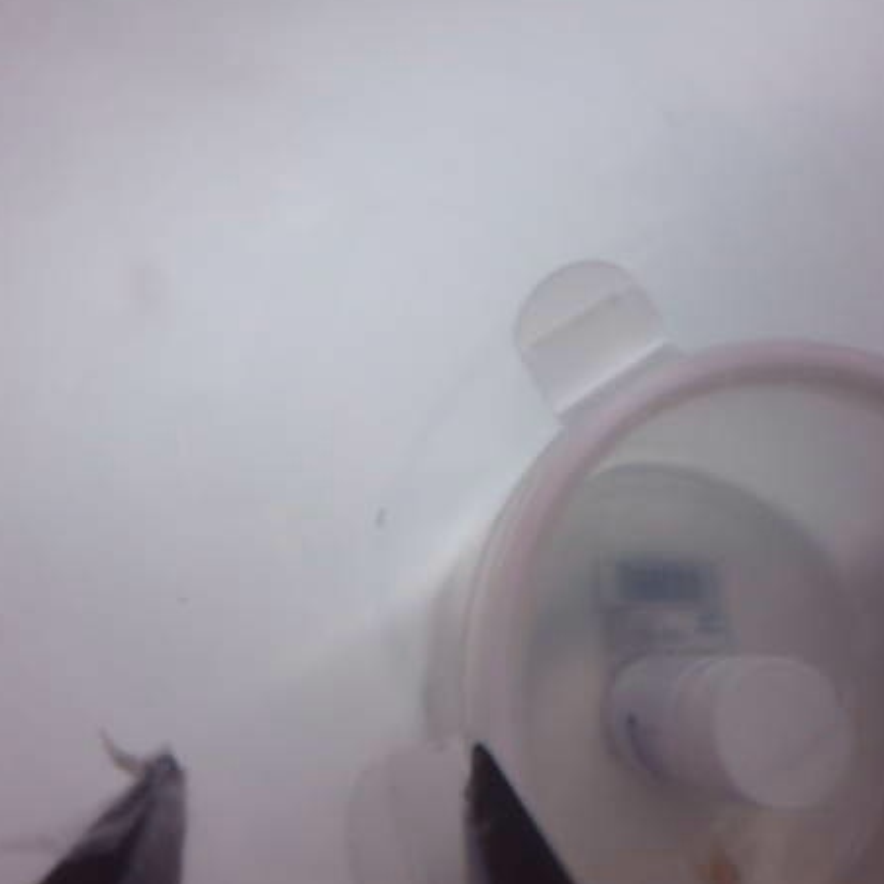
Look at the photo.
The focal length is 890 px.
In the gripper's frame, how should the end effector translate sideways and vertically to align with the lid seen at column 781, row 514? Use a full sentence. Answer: To center the lid seen at column 781, row 514 on the tool axis, the gripper moves 4.8 in to the right and 3.1 in down.
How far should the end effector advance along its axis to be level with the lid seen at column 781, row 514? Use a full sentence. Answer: Along where the gripper points, the separation between its tips and the lid seen at column 781, row 514 is 6.5 in.
